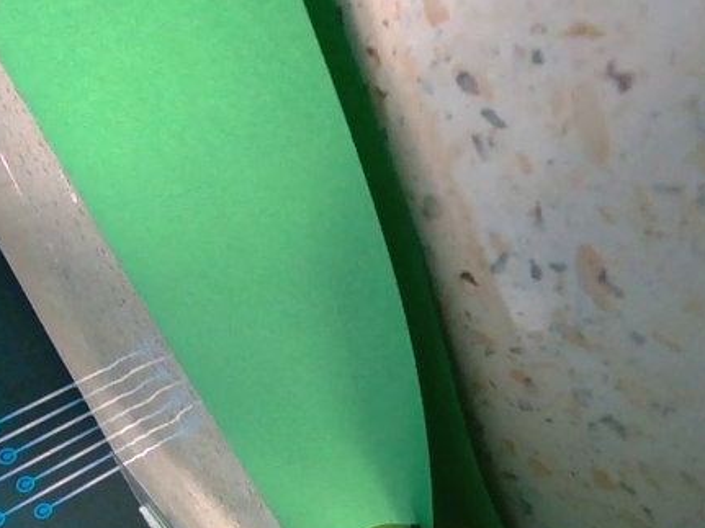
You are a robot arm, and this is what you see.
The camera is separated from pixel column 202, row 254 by 109 mm.
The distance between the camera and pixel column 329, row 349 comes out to 89 mm.
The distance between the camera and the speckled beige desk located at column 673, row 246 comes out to 45 mm.
